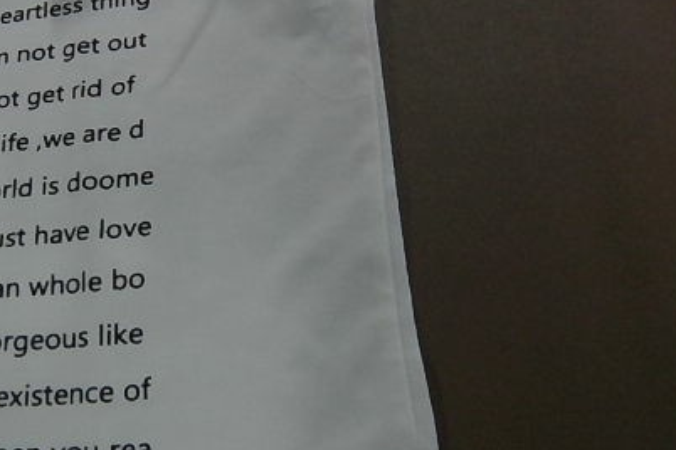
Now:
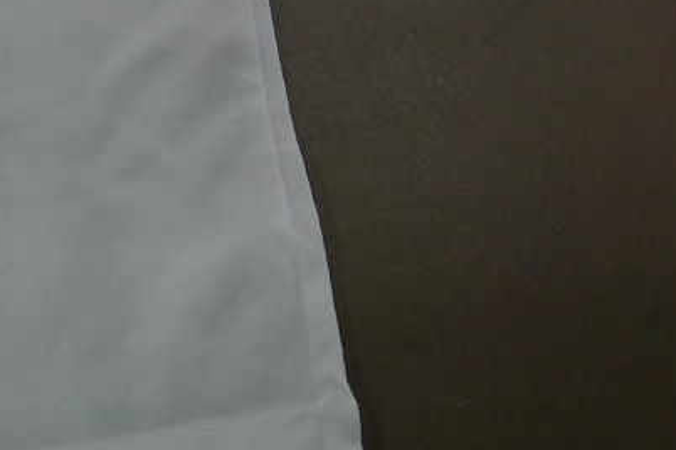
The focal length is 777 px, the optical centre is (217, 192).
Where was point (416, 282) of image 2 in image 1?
out of view
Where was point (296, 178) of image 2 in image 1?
[418, 382]
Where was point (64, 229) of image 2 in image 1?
[246, 406]
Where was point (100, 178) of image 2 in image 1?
[270, 367]
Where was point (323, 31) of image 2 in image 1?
[443, 247]
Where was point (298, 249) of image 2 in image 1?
[418, 441]
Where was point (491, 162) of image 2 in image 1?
[568, 380]
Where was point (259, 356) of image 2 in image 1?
out of view
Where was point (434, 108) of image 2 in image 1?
[528, 328]
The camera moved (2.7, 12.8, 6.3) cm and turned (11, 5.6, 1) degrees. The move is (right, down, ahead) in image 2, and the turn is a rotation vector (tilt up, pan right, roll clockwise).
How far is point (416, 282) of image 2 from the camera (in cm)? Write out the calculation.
Same point in image 1: out of view, so can't triangulate
Depth by eye ≈ 19.7 cm
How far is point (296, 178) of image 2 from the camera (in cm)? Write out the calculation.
Same point in image 1: (418, 382)
Lens distortion: small
Without the rotation = (418, 382) rotated by (-11, -5.6, -1) degrees = (354, 541)
Parallax in y = 541 − 178 = 363 px
Pixels from centre = 541 − 192 = 349 px
Depth = (focal length × move down − pixels from centre × move ahead) / parallax = (777 × 12.8 − 349 × 6.3) / 363 = (9945.6 − 2198.7) / 363 = 7746.9 / 363 = 21.3 cm
